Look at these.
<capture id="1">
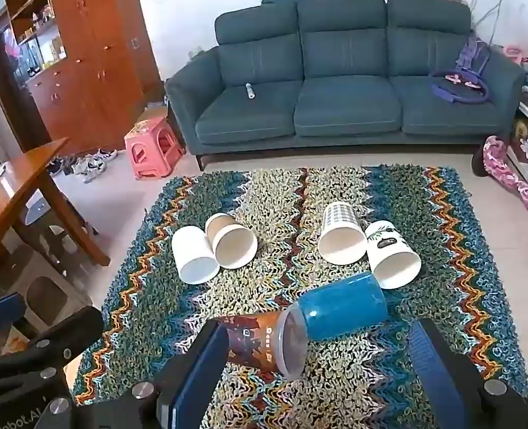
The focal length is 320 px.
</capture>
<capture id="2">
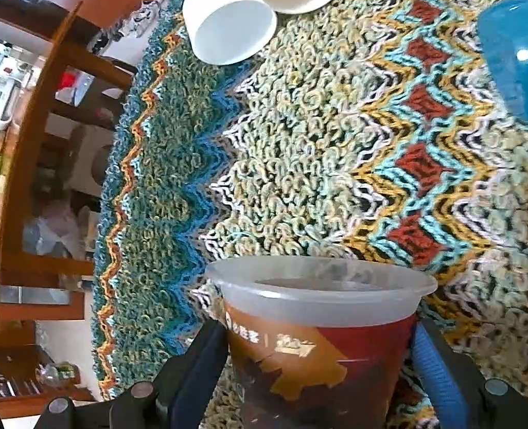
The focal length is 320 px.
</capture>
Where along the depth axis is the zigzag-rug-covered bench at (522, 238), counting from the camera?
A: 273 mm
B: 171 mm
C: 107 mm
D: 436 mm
C
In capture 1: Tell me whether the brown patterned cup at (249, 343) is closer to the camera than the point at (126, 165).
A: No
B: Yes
B
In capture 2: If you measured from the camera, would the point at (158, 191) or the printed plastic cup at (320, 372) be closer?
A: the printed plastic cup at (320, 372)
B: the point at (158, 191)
A
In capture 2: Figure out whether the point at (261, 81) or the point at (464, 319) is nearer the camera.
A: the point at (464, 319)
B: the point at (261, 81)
A
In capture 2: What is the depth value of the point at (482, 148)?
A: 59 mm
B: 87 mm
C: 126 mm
C
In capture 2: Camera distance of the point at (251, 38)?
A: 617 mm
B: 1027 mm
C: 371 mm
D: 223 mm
D
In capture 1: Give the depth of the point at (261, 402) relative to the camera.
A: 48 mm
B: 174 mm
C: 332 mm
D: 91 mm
C
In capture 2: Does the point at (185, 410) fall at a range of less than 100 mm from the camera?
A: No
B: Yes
B
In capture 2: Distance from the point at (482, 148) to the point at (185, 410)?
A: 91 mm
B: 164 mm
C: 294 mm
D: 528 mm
B
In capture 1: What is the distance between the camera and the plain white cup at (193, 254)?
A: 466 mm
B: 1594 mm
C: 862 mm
A
